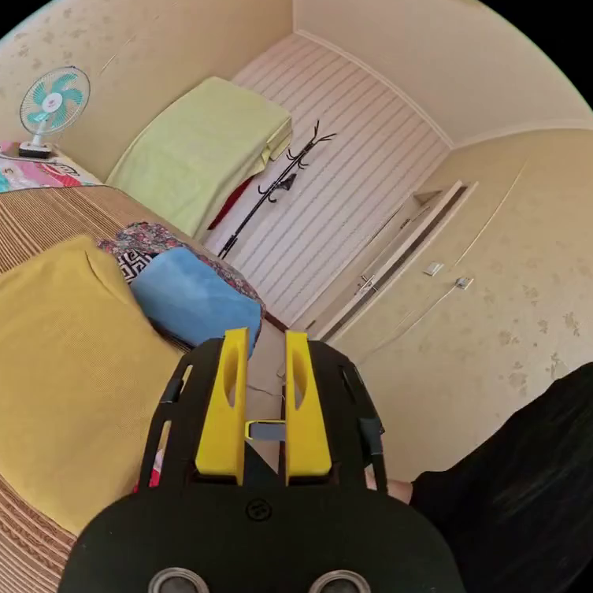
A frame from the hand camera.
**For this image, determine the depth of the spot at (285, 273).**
Maybe 2.4 metres.

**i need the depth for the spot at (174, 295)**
0.5 metres.

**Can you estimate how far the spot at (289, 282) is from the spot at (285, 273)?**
~0.1 metres

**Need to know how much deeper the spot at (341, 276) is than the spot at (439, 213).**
The spot at (341, 276) is 0.9 metres farther back.

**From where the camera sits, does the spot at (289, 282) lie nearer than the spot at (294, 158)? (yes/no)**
No.

